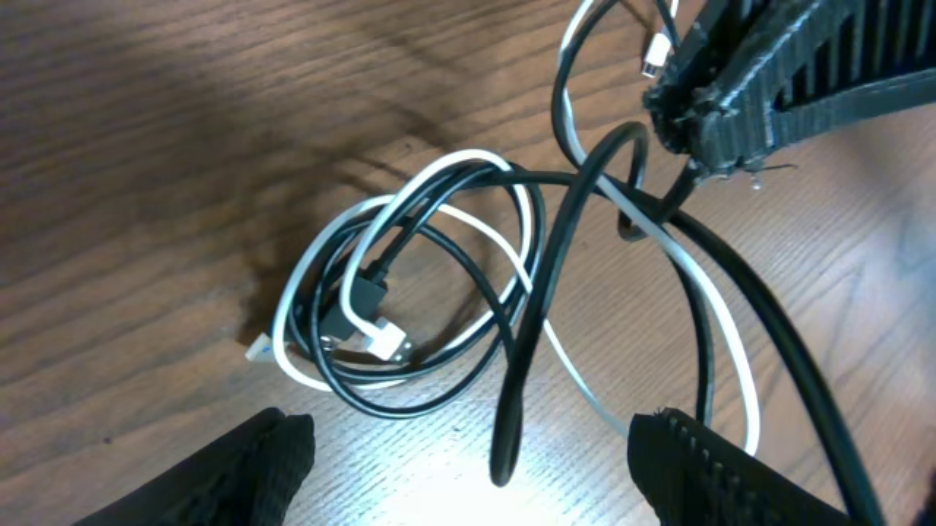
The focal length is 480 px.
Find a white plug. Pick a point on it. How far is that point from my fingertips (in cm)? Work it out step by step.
Where the fingertips would meet: pixel (467, 432), depth ≈ 9.5 cm
White plug: pixel (388, 342), depth ≈ 19.3 cm
Forward = object depth - fingertip depth = 19.3 - 9.5 = 9.8 cm
Right of the fingertips ≈ -3.3 cm
Down from the fingertips ≈ -0.2 cm
Straight-line distance = √(forward² + right² + down²) = √(9.8² + (-3.3)² + (-0.2)²) = 10.3 cm
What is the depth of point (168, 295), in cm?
17.2
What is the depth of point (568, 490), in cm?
23.6
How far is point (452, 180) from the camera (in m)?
0.184
